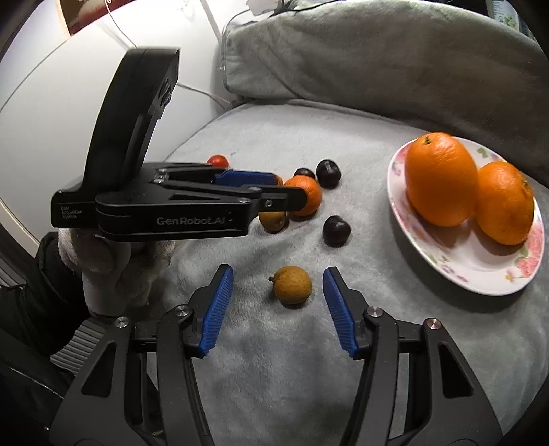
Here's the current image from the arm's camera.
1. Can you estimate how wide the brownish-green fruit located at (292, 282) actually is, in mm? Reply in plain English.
The width across the brownish-green fruit located at (292, 282) works out to 26 mm.
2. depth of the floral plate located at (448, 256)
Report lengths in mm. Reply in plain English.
Measured from the camera, the floral plate located at (448, 256) is 113 mm away.
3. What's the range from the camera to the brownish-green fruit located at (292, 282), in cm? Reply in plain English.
The brownish-green fruit located at (292, 282) sits 13.3 cm from the camera.
